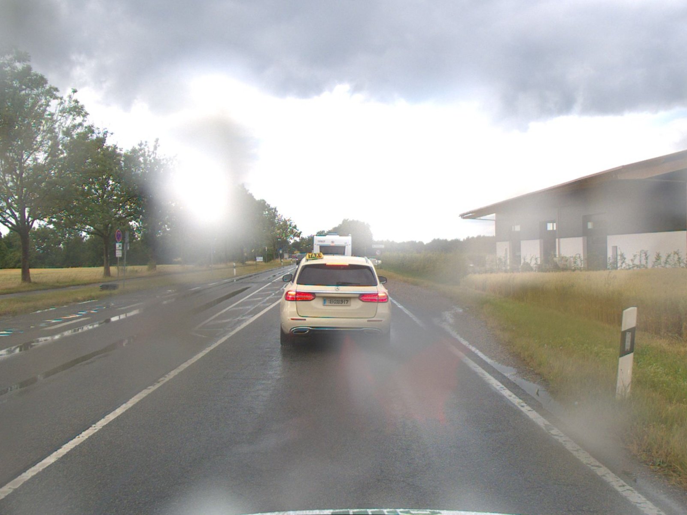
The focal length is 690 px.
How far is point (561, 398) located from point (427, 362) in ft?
8.93

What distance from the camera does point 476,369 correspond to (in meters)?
9.34

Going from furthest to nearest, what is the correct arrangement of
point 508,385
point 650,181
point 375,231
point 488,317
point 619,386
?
1. point 375,231
2. point 650,181
3. point 488,317
4. point 508,385
5. point 619,386

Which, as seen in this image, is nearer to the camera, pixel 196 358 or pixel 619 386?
pixel 619 386

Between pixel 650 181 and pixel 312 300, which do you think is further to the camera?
pixel 650 181

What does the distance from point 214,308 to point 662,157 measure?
3597 centimetres

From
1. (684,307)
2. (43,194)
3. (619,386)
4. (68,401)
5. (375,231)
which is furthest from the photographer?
(375,231)

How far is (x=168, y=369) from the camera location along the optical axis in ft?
30.7

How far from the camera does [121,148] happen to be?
54152 millimetres

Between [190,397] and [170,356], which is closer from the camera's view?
[190,397]

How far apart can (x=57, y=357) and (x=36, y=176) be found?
29586 millimetres

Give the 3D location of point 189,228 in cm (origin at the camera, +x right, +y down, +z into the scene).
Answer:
(-1775, -316, 7979)

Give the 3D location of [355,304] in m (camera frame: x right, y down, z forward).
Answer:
(0.18, 0.68, 10.53)

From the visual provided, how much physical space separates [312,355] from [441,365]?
2.04 m

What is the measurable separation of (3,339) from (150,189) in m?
40.5

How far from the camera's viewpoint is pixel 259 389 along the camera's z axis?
7858mm

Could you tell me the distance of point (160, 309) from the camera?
20.6 m

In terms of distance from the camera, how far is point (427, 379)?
8607 millimetres

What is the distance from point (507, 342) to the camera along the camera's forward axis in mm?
11891

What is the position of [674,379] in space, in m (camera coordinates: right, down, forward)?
(3.68, 1.30, 7.69)

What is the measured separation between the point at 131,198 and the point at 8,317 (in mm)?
35989

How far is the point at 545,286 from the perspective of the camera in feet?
77.7

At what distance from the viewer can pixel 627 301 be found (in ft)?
56.9
